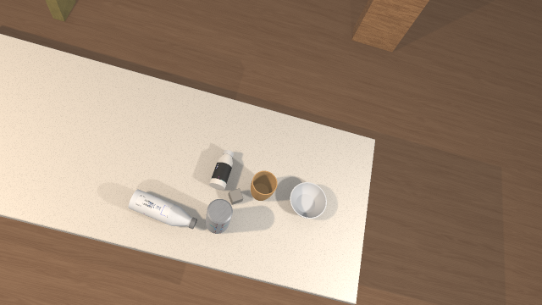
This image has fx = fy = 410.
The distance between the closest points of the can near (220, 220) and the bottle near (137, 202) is 0.022 metres.
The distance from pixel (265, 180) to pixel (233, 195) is 0.108 metres.
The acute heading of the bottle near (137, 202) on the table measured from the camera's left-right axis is 20°.
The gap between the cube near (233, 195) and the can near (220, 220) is 0.033 metres.
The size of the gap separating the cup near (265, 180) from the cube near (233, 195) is 0.028 metres.
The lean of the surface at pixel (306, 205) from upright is 90°.
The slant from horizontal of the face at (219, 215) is 0°.
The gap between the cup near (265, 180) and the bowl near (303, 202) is 0.050 metres.
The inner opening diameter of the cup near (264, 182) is 0.066 metres.
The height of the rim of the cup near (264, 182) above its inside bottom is 0.080 metres.
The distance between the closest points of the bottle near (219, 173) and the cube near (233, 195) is 0.015 metres.
